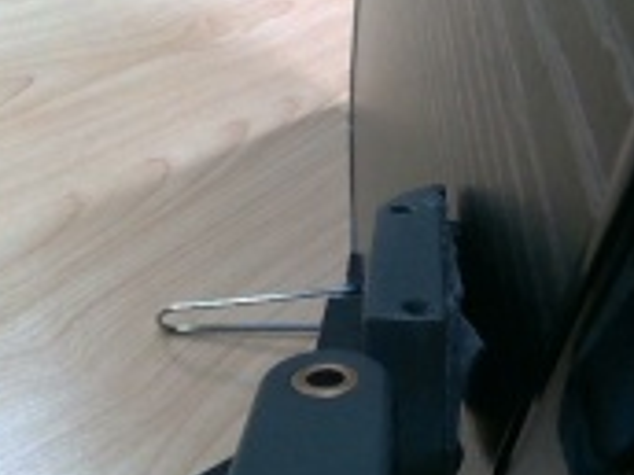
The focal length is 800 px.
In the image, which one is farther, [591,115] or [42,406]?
[42,406]

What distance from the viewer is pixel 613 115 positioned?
59mm

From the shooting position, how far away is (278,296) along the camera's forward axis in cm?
32.0

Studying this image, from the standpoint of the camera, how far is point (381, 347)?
85 mm

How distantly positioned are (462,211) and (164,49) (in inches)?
11.66

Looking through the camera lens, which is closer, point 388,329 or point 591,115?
point 591,115

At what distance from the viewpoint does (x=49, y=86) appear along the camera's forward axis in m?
0.35

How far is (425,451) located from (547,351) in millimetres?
19

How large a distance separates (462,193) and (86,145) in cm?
24.4

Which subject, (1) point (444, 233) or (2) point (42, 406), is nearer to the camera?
(1) point (444, 233)

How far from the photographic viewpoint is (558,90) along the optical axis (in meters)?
0.07

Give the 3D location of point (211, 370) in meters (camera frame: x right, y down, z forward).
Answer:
(-0.036, 0.047, 0.293)

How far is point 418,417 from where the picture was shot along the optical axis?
8.4 cm

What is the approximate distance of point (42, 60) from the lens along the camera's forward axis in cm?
36.2

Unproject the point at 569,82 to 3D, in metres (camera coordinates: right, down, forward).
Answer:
(0.023, -0.014, 0.070)

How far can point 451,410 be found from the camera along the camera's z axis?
8.7 centimetres

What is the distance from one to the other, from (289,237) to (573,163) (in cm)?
27.9

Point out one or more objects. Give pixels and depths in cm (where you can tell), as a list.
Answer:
- thin wire clip [252, 307]
- board [499, 42]: 9.7 cm
